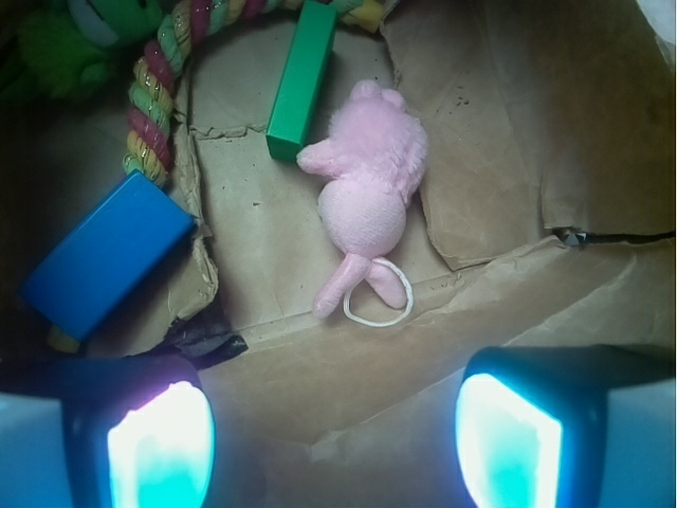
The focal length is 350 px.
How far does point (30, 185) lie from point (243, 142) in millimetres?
104

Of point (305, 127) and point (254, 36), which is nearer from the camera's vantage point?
point (305, 127)

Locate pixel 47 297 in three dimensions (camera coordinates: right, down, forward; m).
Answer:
(-0.101, 0.015, 0.122)

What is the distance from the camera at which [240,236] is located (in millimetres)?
161

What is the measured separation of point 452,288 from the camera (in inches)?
6.32

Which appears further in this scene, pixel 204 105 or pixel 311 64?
pixel 204 105

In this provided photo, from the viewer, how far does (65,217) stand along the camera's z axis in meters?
0.155

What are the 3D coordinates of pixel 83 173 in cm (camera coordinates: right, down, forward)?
(-11.2, -4.0, 15.8)

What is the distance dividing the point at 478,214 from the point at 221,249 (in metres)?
0.122

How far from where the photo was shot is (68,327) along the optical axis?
125 millimetres

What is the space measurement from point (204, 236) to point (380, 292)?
0.080 metres

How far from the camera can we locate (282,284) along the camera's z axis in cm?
16.0

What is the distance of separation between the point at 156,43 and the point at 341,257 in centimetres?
12.5

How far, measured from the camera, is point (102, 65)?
14.1 centimetres

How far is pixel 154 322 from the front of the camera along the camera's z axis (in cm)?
15.0

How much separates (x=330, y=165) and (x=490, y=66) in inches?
4.17

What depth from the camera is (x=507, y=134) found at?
170 mm

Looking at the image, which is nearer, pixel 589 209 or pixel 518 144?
pixel 589 209

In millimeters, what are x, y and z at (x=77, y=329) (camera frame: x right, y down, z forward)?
(-91, 27, 126)

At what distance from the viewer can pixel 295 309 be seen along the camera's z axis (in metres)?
0.159

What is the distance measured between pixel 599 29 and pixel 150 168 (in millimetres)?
188
